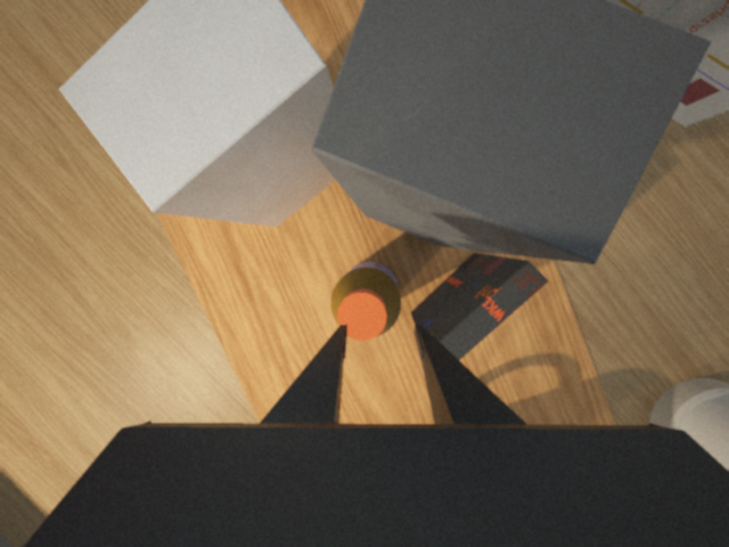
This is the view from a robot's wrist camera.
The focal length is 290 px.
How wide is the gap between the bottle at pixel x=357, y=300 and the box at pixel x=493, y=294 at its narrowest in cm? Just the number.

2.2

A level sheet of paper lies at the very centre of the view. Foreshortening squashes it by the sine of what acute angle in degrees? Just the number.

82

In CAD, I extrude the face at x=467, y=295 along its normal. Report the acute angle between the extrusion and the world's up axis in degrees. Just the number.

90

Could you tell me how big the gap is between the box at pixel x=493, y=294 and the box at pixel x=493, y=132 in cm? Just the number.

2.7

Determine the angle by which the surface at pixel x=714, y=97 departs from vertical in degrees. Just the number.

0

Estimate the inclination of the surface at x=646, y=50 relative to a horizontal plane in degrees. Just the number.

0

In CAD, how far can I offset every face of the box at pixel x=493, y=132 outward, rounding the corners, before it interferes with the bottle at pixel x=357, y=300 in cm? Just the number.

3.6

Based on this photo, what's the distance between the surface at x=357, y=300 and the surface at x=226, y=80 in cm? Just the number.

12.5

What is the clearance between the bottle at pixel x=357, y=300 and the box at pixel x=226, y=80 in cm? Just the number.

7.8

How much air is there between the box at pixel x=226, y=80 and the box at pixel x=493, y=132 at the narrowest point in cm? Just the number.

2.5

